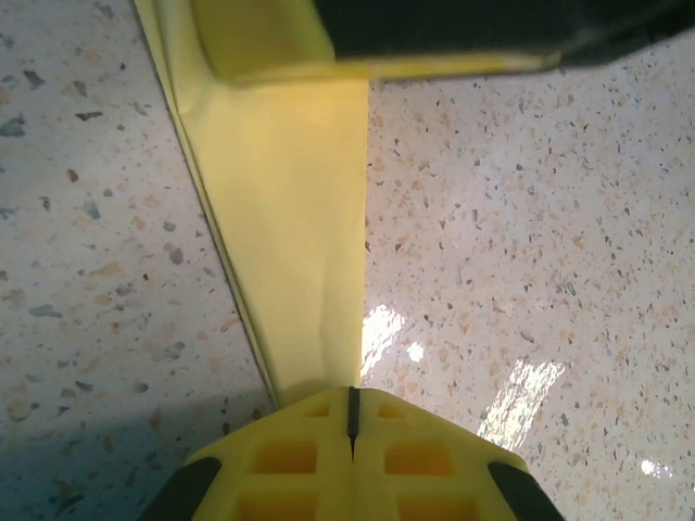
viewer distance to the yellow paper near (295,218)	9.5 centimeters
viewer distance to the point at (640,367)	15.3 centimeters
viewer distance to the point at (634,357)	15.1 centimeters
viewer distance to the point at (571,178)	14.5 centimeters
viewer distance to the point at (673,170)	17.8 centimeters
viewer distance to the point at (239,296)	8.9 centimeters
